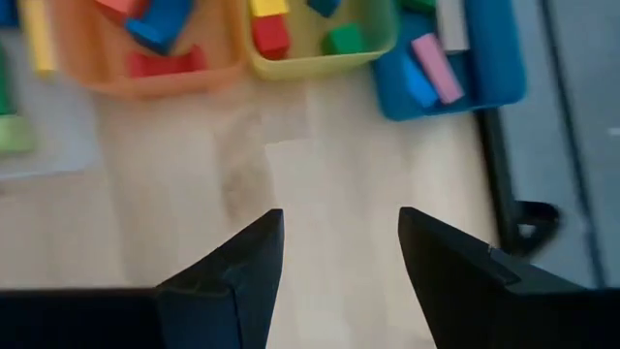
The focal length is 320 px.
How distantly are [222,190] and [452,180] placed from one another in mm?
249

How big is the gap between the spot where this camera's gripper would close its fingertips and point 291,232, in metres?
0.204

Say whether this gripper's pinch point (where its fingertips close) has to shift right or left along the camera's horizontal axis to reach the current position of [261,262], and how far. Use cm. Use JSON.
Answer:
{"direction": "left", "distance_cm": 2.2}

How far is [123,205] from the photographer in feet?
0.900

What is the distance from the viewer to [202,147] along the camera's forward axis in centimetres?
29.1

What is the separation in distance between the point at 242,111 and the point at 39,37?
16.0 centimetres

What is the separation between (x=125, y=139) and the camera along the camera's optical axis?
0.276 metres

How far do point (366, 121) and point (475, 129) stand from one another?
0.134 meters

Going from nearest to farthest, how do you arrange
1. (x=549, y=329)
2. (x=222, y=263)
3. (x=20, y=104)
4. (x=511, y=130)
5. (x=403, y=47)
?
(x=549, y=329), (x=222, y=263), (x=20, y=104), (x=403, y=47), (x=511, y=130)

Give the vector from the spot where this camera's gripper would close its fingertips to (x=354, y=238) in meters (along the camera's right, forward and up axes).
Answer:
(0.036, 0.213, -0.047)

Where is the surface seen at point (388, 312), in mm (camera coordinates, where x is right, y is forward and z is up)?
(84, 328, -144)

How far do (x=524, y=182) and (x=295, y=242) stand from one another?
147.2 cm

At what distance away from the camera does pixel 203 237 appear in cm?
28.9

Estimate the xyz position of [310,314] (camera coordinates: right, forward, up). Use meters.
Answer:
(0.002, 0.309, -0.138)

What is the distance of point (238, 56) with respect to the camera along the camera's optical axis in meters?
0.292

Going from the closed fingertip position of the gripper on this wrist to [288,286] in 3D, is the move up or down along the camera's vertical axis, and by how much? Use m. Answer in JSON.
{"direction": "down", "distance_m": 0.090}

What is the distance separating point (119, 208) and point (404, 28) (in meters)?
0.337

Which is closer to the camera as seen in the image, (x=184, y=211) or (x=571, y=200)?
(x=184, y=211)

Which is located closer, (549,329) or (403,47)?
(549,329)

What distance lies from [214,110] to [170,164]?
64 millimetres

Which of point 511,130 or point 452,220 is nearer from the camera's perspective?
point 452,220

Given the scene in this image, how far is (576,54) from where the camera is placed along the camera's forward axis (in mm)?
1495

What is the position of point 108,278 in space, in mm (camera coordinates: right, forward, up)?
(-173, 270, -90)

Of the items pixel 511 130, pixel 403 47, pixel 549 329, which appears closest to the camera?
pixel 549 329

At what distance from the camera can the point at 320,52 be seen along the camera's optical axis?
318mm

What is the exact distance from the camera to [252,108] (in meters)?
0.302

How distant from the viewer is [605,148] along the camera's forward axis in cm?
151.8
